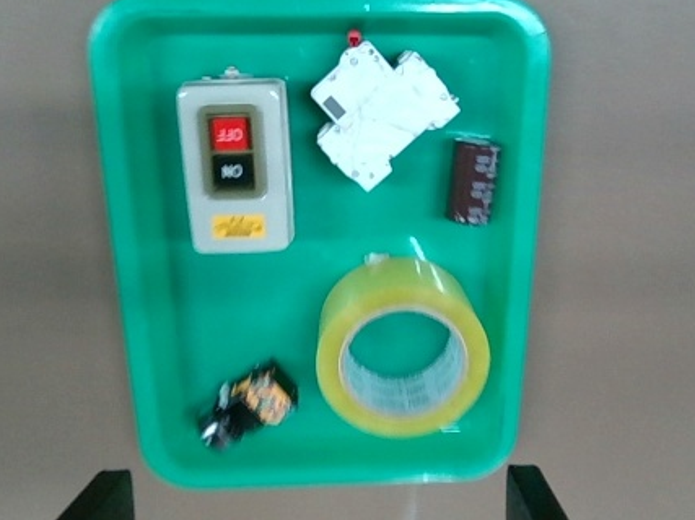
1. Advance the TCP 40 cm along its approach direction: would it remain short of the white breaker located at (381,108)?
No
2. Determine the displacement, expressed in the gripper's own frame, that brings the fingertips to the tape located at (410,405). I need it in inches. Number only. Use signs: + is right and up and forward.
[1.7, -2.8, 10.1]
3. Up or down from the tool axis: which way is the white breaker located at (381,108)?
up
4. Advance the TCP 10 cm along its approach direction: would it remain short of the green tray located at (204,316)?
Yes
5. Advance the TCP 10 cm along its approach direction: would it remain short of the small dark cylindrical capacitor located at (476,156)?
Yes
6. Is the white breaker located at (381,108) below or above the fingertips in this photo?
Above
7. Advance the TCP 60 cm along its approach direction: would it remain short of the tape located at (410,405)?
No
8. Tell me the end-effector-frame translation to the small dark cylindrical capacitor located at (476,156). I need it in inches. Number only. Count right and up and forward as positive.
[3.1, 3.7, 9.0]
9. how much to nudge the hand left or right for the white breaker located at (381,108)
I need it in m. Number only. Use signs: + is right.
0.021
